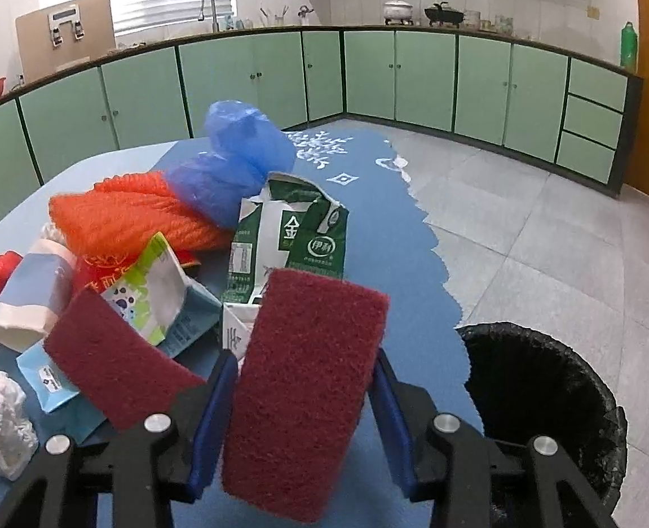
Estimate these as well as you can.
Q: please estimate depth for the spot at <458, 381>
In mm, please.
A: 167 mm
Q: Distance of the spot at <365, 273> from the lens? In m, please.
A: 0.231 m
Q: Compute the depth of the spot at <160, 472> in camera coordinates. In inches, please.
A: 2.3 in
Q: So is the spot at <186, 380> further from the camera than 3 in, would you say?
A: yes
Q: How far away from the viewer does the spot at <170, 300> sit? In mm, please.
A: 158 mm
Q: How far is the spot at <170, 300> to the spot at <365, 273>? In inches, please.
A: 5.0 in
